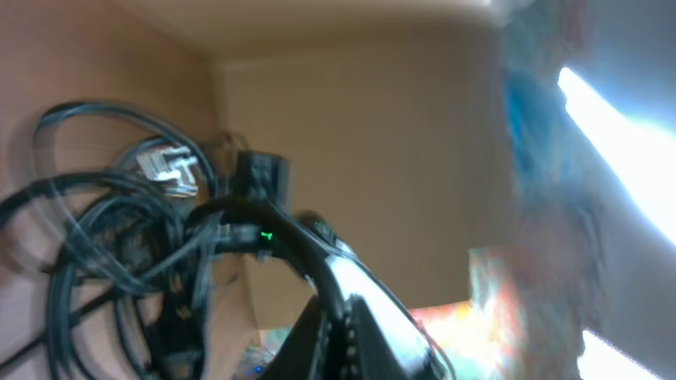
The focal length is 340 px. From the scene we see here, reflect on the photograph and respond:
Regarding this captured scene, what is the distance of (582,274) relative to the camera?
2468 millimetres

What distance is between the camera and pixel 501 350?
2.558m

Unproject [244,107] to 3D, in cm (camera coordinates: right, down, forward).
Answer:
(-26.3, -23.2, 94.9)

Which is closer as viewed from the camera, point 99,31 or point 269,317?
point 99,31

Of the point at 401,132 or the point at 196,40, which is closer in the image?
the point at 196,40

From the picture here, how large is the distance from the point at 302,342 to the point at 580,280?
3.049 m

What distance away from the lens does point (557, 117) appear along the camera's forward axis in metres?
2.243

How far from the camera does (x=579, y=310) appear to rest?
2498mm

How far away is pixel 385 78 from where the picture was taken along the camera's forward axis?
0.937 m

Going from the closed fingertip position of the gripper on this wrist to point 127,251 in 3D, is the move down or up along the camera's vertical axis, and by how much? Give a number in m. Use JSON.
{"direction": "down", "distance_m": 0.026}

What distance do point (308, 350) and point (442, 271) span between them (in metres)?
0.990

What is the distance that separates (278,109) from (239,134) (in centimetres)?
13.0

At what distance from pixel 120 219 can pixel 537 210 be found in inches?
103.44

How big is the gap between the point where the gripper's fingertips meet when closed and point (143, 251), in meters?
0.308

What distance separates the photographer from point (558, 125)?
225.9 centimetres

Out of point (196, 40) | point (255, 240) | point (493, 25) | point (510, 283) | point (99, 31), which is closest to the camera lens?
point (255, 240)

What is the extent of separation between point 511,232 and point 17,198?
1030mm

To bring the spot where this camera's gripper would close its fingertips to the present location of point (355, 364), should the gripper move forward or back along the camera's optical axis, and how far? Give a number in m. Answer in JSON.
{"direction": "back", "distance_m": 0.035}

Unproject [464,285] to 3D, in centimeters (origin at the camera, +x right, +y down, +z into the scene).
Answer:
(36.0, 27.3, 98.7)

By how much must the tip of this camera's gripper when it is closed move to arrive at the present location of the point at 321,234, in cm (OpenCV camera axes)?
(-2.0, 1.7, 30.1)

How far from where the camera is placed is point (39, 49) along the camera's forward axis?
401 mm

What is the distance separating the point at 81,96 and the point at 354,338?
54.3cm

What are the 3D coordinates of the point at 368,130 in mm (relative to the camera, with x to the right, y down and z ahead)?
(79, -168, 953)

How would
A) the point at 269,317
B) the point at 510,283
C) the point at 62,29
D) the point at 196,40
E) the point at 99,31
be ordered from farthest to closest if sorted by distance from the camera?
1. the point at 510,283
2. the point at 269,317
3. the point at 196,40
4. the point at 99,31
5. the point at 62,29

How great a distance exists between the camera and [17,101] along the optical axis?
366 millimetres

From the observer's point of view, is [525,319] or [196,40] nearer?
[196,40]

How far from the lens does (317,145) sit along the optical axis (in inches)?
37.81
